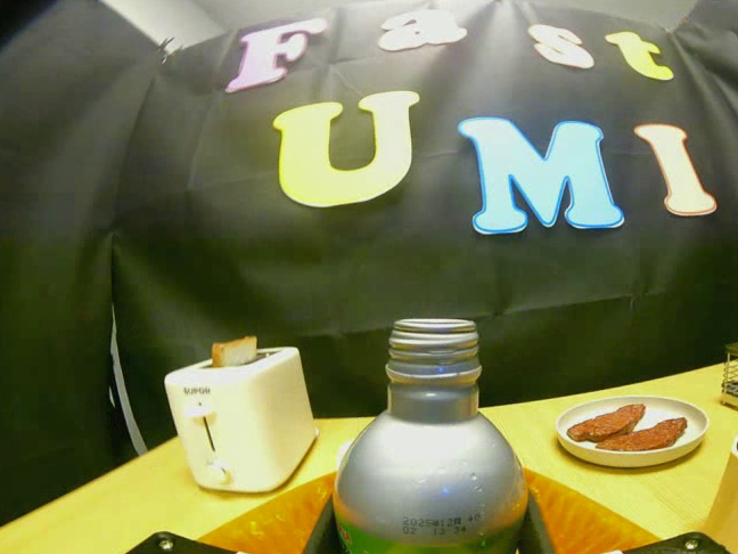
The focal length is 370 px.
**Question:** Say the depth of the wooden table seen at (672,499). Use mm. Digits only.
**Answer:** 162

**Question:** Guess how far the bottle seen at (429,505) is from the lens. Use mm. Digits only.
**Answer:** 78

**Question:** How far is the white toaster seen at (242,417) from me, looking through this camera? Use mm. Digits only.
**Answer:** 303

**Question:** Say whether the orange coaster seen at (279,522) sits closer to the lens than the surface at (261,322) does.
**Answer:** Yes

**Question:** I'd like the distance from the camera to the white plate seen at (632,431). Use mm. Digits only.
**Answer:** 295

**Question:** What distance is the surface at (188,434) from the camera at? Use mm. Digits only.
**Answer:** 296

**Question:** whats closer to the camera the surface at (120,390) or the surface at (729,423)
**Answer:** surface at (729,423)

